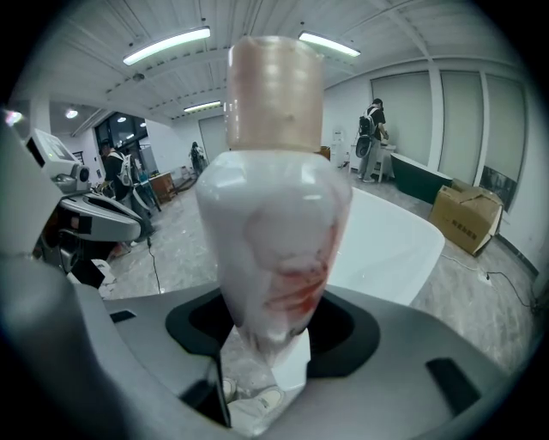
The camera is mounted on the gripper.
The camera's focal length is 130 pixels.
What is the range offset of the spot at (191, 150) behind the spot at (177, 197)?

0.93 metres

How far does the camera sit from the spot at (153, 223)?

2.06 metres

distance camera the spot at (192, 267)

1.12 metres

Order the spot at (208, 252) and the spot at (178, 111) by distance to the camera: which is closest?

the spot at (208, 252)

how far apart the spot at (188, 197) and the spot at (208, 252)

2.62 metres

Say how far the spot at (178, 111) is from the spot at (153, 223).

4.57 metres

